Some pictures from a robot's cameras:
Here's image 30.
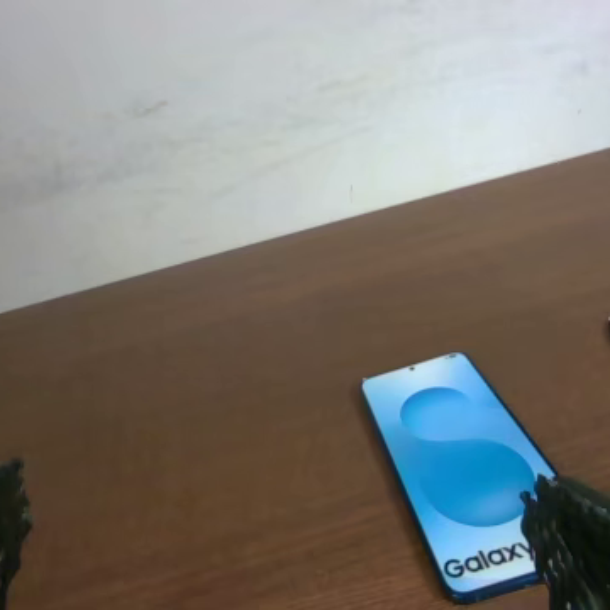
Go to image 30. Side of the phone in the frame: right.
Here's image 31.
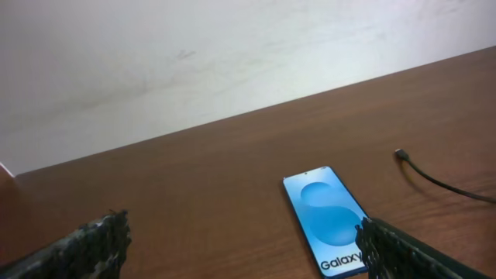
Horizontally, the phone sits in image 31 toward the right.
